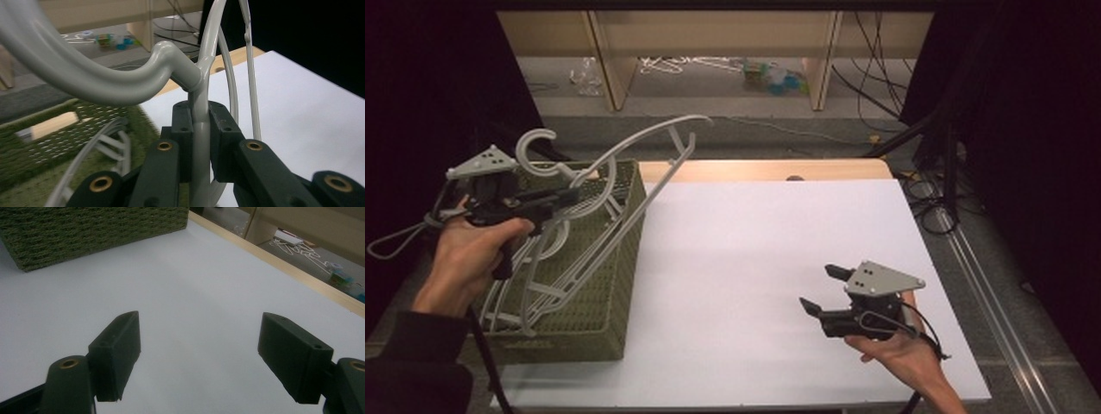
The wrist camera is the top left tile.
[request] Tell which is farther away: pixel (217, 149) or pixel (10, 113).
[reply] pixel (10, 113)
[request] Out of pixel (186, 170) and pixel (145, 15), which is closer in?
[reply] pixel (186, 170)
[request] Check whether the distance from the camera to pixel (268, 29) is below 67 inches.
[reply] yes
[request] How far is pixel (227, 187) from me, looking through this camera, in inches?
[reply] 13.4
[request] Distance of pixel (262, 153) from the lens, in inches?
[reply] 2.6
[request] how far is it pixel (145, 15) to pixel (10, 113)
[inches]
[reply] 51.1
